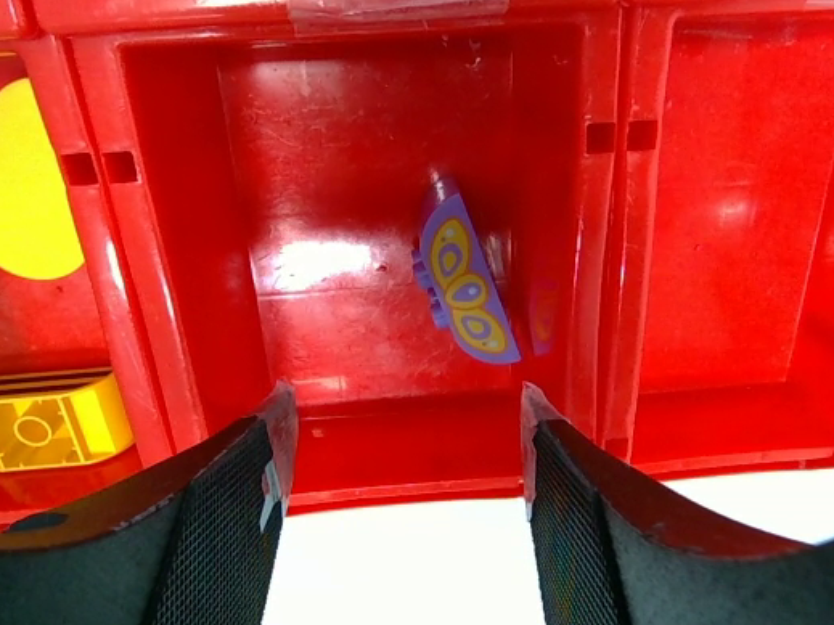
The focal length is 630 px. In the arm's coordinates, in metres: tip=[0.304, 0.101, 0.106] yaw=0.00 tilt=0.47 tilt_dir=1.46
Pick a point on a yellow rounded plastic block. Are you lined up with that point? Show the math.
Yellow rounded plastic block: pixel (13, 206)
Where the gripper would land: (404, 274)
Gap right in the image ≈ -0.118 m
Gap up in the image ≈ 0.034 m
Image right, in the arm's axes = (cos(yaw), sin(yaw)) = (cos(0.00), sin(0.00)) = (1.000, 0.000)
Image up, in the arm's axes = (-sin(yaw), cos(yaw)) = (0.000, 1.000)
Move = gap right × image right + gap up × image up = -0.118 × (1.000, 0.000) + 0.034 × (0.000, 1.000) = (-0.118, 0.034) m
New position = tip + move = (0.304, 0.101) + (-0.118, 0.034) = (0.186, 0.135) m
Distance to move = √((-0.118)² + 0.034²) = 0.123 m
Lined up (within 0.02 m)? 0.123 ≥ 0.02, so no
